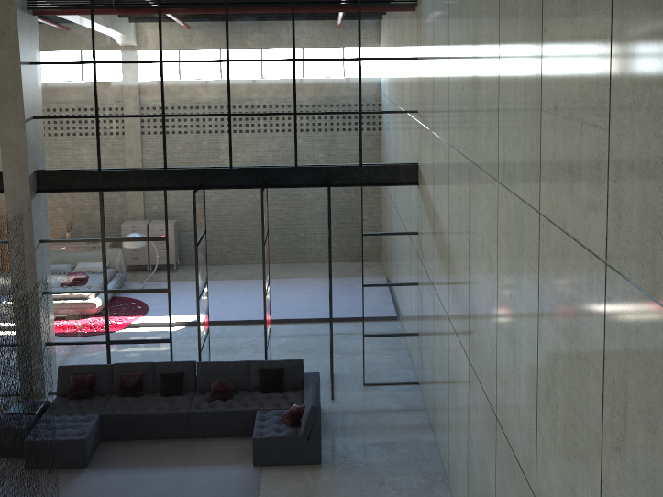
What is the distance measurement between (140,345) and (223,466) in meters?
3.17

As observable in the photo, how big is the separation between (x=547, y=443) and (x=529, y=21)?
3.17 metres

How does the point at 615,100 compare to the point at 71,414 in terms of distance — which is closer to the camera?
the point at 615,100

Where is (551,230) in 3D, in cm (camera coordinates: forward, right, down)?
(576, 157, -13)

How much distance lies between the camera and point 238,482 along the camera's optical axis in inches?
449

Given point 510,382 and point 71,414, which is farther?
point 71,414

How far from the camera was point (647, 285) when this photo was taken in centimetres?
411

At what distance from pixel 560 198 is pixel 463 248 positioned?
3891 mm

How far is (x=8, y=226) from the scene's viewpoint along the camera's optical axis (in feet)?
41.1

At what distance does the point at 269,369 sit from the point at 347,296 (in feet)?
19.4

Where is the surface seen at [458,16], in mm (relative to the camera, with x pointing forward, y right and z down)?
(9034, 1479, -2681)

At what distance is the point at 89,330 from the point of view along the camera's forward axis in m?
14.0

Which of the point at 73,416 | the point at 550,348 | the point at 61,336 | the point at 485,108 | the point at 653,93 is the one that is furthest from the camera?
the point at 61,336

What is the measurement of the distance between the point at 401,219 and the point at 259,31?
3917 mm

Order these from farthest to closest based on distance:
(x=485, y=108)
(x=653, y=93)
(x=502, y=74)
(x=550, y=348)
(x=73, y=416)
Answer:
(x=73, y=416) → (x=485, y=108) → (x=502, y=74) → (x=550, y=348) → (x=653, y=93)

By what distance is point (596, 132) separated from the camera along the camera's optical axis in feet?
15.4

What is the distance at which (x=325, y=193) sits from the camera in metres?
21.5

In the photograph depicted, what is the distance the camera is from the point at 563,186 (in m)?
5.42

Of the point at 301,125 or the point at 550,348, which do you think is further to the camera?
the point at 301,125

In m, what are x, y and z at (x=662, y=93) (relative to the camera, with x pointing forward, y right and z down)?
(3.76, 1.59, -0.74)

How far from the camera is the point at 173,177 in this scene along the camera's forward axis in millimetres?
13360

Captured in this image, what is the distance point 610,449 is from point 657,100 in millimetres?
2122

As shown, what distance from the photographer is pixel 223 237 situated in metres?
21.7
